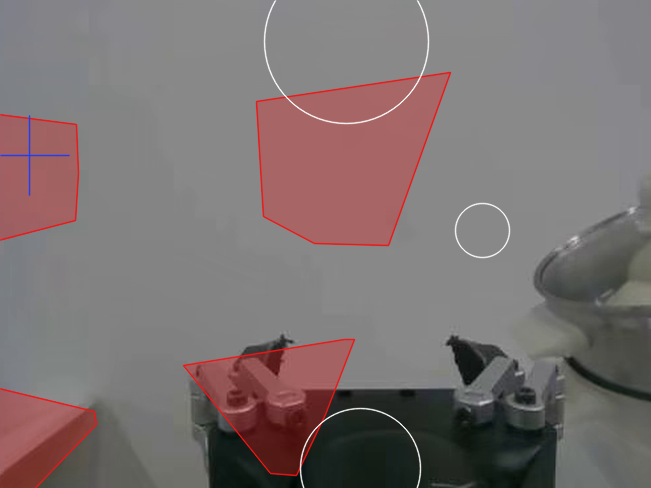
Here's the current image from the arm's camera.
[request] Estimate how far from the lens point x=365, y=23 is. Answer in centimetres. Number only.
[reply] 56.0
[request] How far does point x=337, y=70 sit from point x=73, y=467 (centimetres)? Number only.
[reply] 71.1
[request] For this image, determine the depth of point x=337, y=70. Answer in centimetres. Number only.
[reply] 57.0
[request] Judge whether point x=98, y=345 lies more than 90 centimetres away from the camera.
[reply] no
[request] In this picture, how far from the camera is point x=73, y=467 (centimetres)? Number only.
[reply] 68.6
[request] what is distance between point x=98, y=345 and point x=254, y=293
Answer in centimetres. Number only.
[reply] 24.7
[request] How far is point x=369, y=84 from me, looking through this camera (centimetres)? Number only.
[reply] 57.0
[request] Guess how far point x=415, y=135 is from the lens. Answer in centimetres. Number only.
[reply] 57.4
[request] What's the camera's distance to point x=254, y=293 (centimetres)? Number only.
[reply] 62.0
